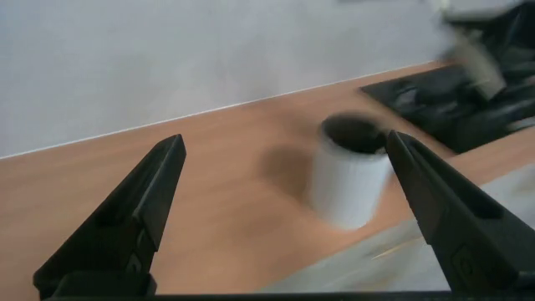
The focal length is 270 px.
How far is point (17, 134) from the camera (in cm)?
70.3
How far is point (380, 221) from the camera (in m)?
0.60
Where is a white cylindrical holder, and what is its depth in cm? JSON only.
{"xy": [352, 170], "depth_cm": 47.3}
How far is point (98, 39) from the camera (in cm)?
64.9
